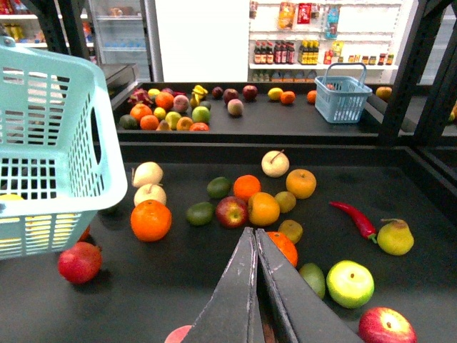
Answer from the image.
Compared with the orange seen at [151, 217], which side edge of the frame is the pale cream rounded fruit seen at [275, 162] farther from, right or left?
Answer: left
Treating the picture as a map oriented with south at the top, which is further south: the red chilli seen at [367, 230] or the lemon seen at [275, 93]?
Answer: the lemon
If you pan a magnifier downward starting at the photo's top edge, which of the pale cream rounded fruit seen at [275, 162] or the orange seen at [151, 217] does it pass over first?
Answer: the pale cream rounded fruit
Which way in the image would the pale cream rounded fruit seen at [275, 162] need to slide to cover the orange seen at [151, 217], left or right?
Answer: left
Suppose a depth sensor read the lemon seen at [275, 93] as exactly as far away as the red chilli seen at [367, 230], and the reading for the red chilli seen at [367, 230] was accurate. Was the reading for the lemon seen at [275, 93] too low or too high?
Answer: too low
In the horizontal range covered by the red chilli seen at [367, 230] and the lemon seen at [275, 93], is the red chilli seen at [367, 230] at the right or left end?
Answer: right
